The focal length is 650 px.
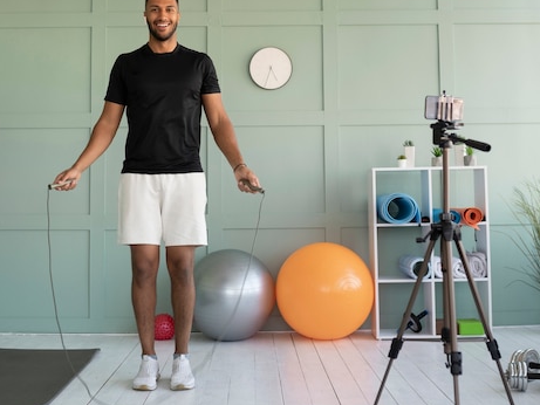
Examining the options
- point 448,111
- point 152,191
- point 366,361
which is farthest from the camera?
point 366,361

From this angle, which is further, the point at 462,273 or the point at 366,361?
the point at 462,273

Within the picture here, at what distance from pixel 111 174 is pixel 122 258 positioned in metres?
0.53

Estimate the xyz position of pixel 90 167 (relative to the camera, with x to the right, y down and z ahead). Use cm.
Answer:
(-113, -22, 403)

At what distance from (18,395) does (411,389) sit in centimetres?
157

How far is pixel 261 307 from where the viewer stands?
3.64 meters

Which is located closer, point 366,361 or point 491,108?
point 366,361

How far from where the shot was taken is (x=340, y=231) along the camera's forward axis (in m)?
4.12

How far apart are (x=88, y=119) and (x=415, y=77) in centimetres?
211

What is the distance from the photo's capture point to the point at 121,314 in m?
4.03

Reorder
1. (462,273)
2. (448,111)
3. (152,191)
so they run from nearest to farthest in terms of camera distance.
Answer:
(448,111) < (152,191) < (462,273)

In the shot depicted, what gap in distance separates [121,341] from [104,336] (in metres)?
0.21

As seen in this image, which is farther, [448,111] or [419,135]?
[419,135]

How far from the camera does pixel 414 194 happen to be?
13.6 ft

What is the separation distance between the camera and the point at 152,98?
2572 millimetres

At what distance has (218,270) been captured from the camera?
3.59 metres

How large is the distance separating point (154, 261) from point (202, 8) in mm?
2107

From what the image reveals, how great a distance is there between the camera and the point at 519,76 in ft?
13.9

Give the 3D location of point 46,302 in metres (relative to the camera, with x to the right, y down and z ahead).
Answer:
(-1.41, 0.63, 4.01)

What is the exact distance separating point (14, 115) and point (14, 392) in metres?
2.09

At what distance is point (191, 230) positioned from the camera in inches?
102

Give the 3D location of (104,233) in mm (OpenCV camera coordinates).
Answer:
(-1046, 197, 4042)

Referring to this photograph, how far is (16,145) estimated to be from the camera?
13.3ft
